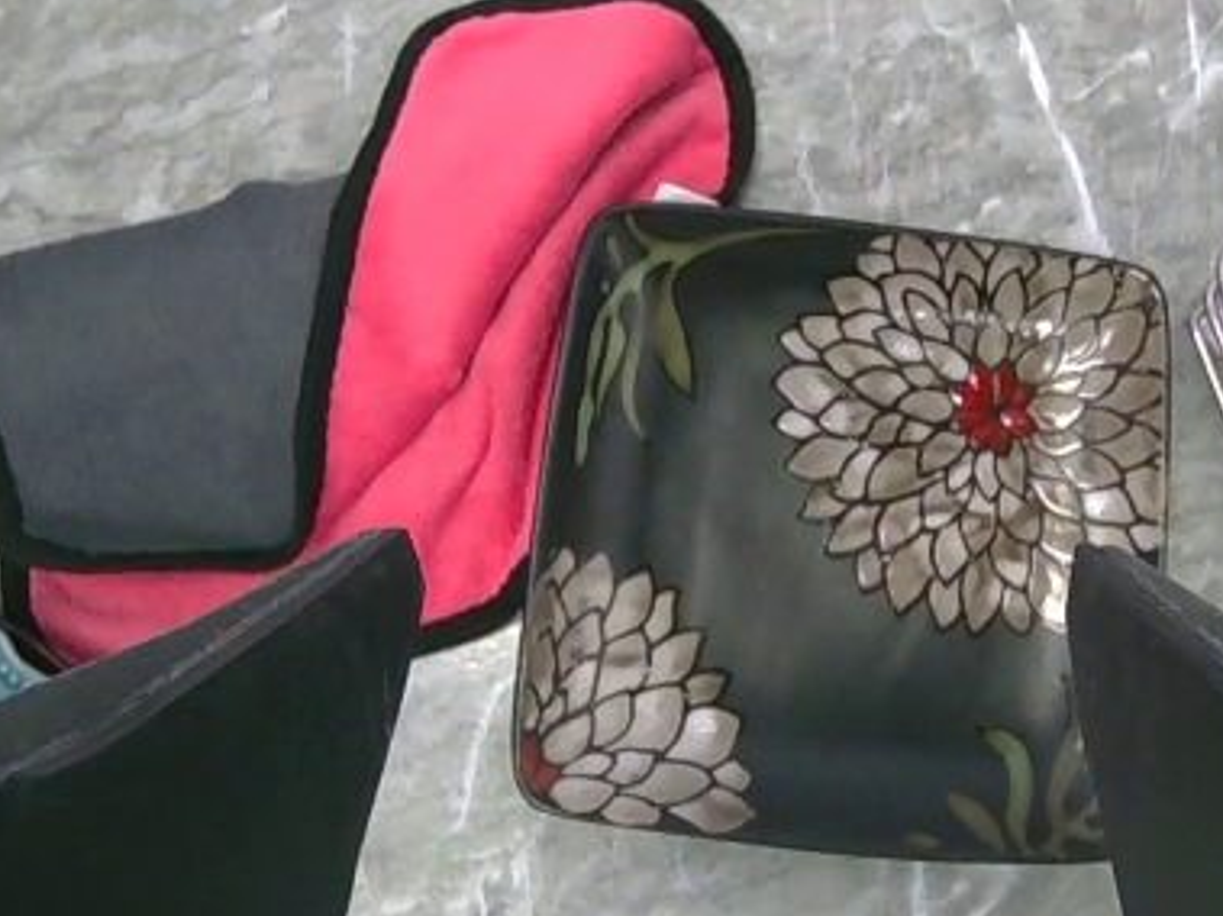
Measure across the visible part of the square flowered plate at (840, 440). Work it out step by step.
Physical size ≈ 19.2 cm
Edges: (812, 845), (886, 230)
Apparent size = sqrt((886 - 812)^2 + (845 - 230)^2) = 619 px
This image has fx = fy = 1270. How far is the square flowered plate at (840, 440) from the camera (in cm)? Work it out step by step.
Distance from the camera = focal length * physical size / apparent size = 1270 * 19.2 / 619 = 39.4 cm
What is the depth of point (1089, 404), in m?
0.41
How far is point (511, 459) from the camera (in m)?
0.40
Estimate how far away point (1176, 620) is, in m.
0.11
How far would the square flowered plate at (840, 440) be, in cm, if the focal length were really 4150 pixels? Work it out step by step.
Distance from the camera = focal length * physical size / apparent size = 4150 * 19.2 / 619 = 128.7 cm
